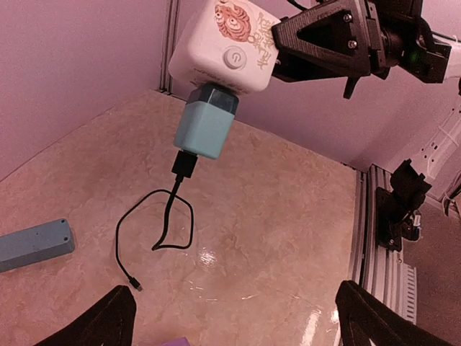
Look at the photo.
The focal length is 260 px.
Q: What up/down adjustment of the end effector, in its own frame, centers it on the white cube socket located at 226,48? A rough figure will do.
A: up by 9 centimetres
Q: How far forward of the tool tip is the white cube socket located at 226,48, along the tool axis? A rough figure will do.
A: ~9 centimetres
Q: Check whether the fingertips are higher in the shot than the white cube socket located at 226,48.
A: no
